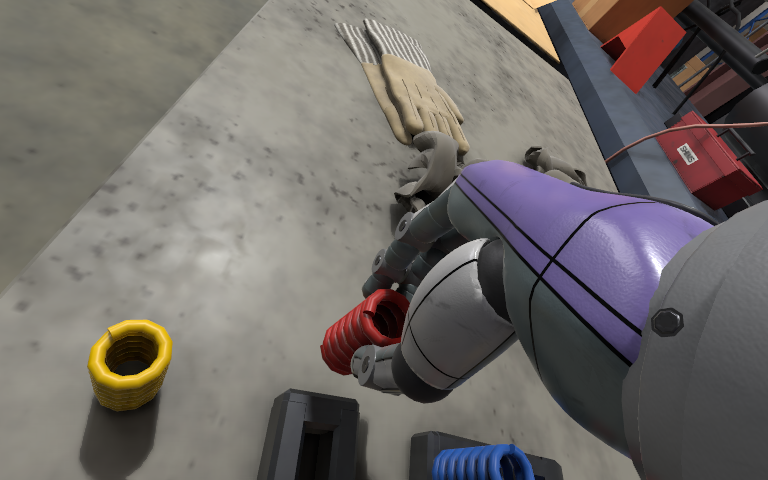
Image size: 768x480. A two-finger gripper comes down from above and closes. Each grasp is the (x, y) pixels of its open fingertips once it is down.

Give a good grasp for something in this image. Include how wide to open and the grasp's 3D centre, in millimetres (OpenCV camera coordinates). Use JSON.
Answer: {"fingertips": [[61, 381], [191, 357]], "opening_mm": 53, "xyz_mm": [-128, 65, 178]}

